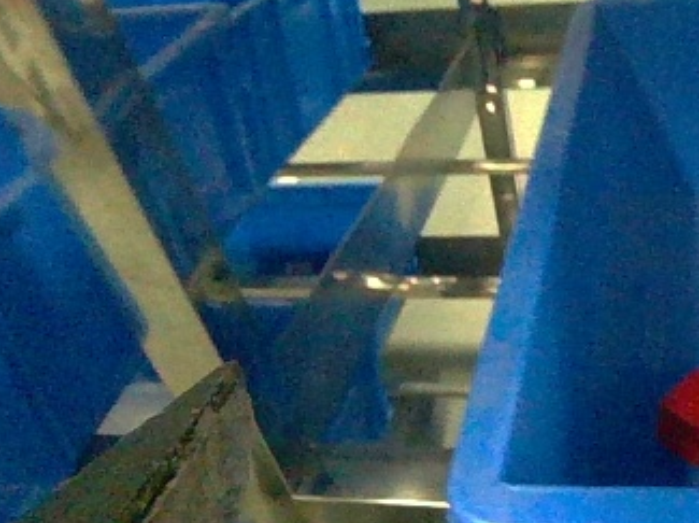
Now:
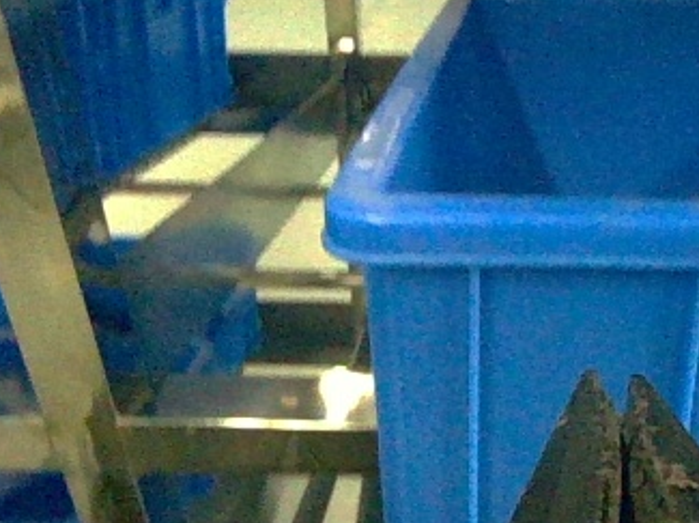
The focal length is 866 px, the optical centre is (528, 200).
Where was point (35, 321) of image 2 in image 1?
hidden
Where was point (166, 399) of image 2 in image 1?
[332, 475]
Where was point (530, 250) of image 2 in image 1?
out of view
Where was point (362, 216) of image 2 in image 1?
out of view
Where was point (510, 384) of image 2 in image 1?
out of view
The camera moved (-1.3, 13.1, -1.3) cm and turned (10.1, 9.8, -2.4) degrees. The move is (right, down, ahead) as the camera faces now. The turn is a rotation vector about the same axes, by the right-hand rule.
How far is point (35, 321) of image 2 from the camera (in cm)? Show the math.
In image 1: hidden, so can't triangulate
Estimated depth: about 40.4 cm
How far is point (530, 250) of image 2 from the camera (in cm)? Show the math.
In image 1: out of view, so can't triangulate
Estimated depth: about 24.0 cm
